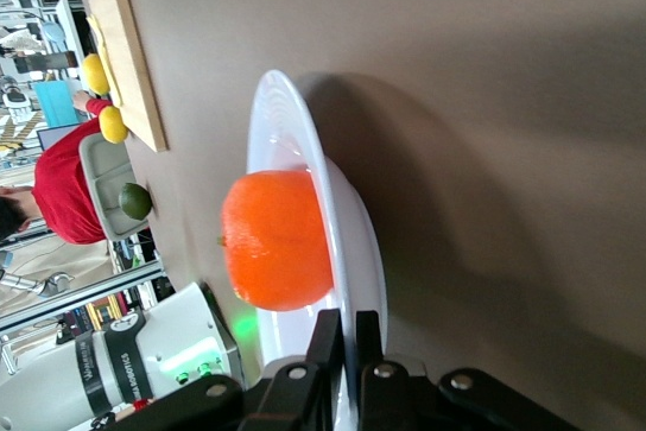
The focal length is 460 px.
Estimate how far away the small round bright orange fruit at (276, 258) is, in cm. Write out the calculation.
Physical size ≈ 6.2 cm
Endpoints: (260, 173), (287, 310)
Apparent size = √((287 − 260)² + (310 − 173)²) = 140 px
Depth = focal length × physical size / apparent size = 460 × 6.2 / 140 = 20.4 cm
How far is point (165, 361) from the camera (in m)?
0.637
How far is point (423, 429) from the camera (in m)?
0.106
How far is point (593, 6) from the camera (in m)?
0.117
